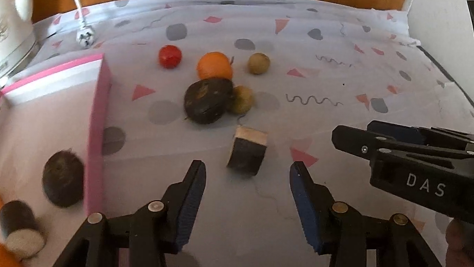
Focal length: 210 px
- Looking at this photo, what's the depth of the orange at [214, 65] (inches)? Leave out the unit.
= 8.0
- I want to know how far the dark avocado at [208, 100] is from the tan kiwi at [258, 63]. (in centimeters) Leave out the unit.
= 9.5
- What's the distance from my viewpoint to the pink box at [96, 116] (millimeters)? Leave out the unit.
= 142
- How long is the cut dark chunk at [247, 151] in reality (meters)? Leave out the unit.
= 0.034
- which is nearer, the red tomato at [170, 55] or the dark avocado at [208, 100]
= dark avocado
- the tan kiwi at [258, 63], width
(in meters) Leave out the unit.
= 0.028
